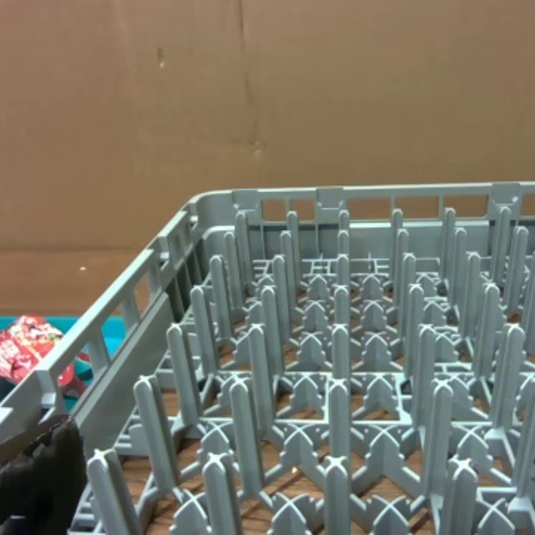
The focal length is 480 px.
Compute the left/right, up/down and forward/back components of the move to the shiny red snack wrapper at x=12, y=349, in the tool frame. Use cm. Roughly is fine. left by 26, down by 16 and forward by 27
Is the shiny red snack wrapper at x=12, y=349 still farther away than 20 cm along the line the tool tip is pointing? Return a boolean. True
